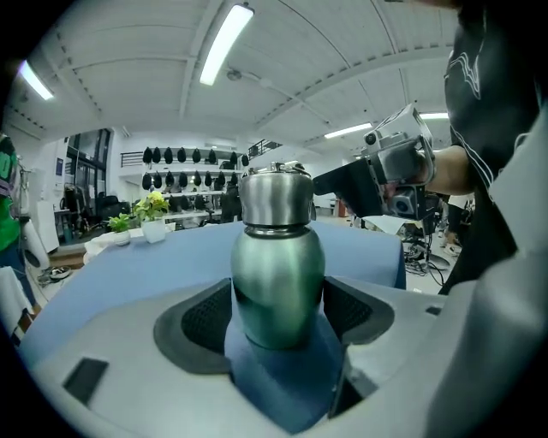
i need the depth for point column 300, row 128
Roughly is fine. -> about 329 cm
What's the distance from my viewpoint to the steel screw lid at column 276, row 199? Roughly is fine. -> about 8 cm
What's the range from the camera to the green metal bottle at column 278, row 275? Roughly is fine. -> about 6 cm
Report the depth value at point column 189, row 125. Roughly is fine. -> about 231 cm
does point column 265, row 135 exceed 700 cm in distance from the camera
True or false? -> false
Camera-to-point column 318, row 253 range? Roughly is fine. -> about 7 cm
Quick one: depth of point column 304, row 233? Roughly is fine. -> about 7 cm
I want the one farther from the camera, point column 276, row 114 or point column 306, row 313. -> point column 276, row 114
